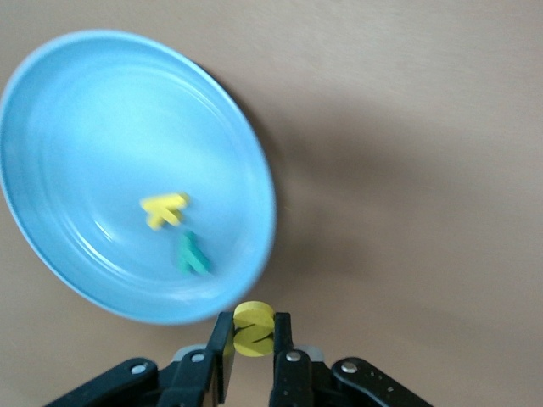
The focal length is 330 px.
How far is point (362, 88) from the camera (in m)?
0.188
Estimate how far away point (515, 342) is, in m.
0.226
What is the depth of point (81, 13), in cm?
20.4
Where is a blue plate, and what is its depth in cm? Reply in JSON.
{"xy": [114, 122], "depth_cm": 21.8}
